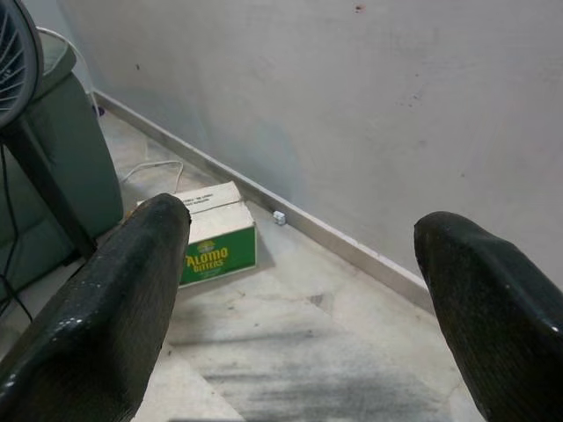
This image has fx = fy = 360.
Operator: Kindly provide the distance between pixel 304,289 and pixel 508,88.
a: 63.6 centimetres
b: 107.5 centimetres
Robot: a: 63.6 centimetres
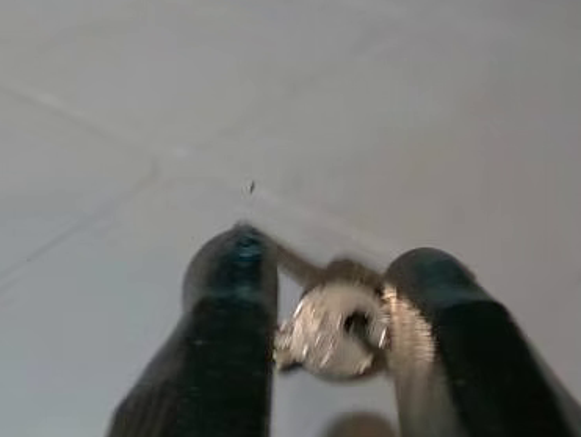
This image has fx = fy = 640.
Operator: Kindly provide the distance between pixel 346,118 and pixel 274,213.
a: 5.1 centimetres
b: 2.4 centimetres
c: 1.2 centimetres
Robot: a: 5.1 centimetres
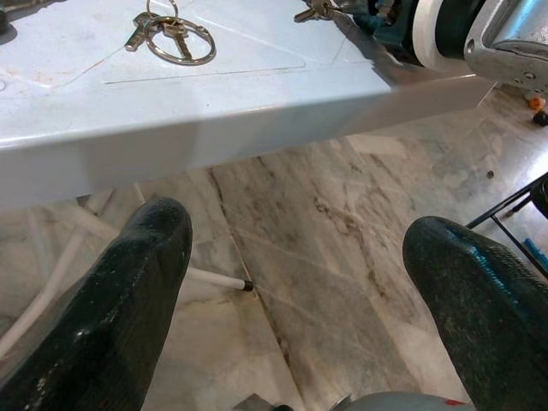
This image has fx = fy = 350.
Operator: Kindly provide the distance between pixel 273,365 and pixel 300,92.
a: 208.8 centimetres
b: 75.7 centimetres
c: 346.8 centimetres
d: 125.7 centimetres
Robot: b: 75.7 centimetres
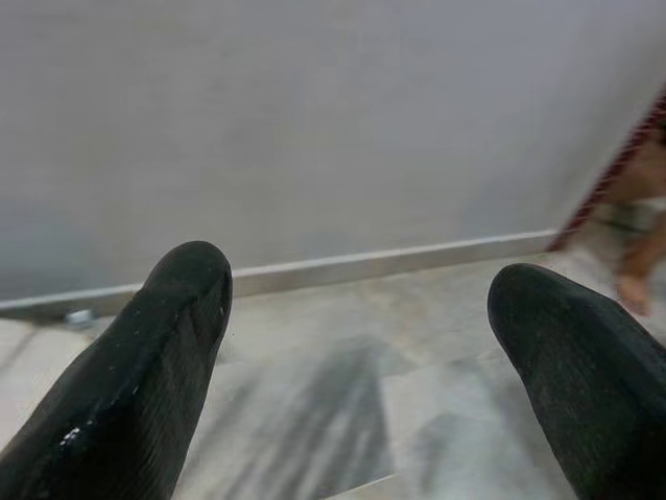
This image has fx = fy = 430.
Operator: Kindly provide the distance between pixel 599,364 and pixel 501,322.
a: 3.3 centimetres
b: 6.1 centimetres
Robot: a: 3.3 centimetres
